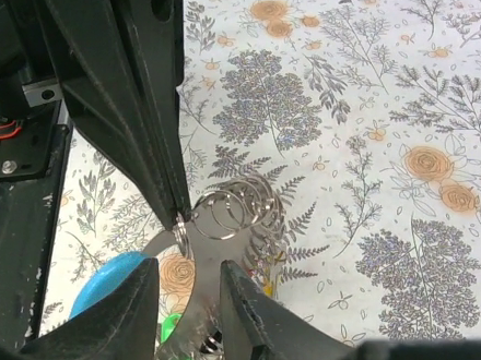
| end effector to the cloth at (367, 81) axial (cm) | 30.7 |
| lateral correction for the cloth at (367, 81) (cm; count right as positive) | 18.1 |
